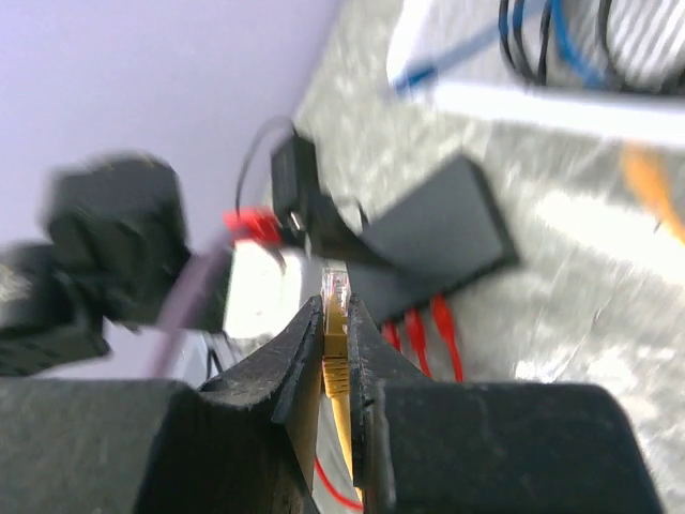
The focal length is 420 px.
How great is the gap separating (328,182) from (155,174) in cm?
30.9

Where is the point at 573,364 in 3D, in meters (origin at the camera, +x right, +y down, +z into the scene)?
(0.144, 0.071, 0.270)

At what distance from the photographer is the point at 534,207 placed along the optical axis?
1.026 ft

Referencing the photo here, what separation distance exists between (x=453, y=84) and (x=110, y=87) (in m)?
0.48

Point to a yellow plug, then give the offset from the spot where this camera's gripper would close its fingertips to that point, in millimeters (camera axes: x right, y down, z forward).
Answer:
[335, 295], offset (0, -5, -10)

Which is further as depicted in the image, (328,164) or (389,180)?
(328,164)

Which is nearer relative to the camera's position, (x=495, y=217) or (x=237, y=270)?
(x=237, y=270)

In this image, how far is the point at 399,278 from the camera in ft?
1.20

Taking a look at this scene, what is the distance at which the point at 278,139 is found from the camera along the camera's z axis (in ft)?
2.25

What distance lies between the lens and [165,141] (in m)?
0.60

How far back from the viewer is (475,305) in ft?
1.10

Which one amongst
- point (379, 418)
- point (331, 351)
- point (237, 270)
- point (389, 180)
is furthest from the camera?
point (389, 180)

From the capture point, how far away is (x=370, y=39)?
52.4cm

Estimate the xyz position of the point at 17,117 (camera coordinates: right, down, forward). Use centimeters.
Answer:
(-40.9, -16.9, 51.1)

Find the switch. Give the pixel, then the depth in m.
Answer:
(429, 236), 0.352 m

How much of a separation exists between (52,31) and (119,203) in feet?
1.41

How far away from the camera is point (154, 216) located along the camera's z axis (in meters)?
0.22

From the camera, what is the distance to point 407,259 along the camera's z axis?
1.197 feet

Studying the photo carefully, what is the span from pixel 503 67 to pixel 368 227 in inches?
7.09
